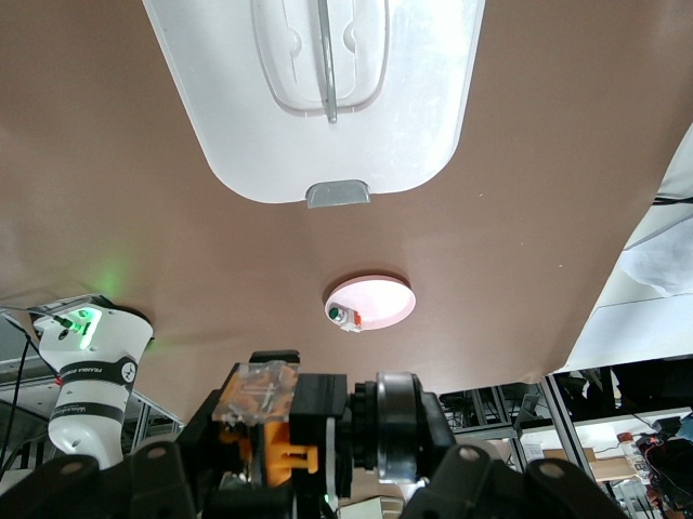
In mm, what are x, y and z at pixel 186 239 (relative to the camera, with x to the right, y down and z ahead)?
(-265, -40, 679)

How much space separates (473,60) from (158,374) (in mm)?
1035

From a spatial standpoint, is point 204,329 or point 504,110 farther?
point 204,329

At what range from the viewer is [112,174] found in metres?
0.57

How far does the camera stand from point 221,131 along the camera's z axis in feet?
1.18

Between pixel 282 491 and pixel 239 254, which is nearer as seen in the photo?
pixel 282 491

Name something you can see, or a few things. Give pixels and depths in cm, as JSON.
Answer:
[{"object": "box lid", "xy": [322, 95], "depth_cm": 34.2}]

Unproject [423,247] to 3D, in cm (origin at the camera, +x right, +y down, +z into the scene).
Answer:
(13.1, -3.0, 74.4)

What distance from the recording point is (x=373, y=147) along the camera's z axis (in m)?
0.38

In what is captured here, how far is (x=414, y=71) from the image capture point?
1.087 feet

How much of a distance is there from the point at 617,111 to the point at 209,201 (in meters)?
0.58

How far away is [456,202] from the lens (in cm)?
66.4

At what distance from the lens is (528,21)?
452 millimetres

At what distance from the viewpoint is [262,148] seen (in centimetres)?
37.6

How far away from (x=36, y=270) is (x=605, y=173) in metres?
0.94

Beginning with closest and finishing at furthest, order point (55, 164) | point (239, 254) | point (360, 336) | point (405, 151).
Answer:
point (405, 151) < point (55, 164) < point (239, 254) < point (360, 336)

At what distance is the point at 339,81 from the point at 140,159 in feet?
1.14

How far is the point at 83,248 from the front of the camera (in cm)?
67.5
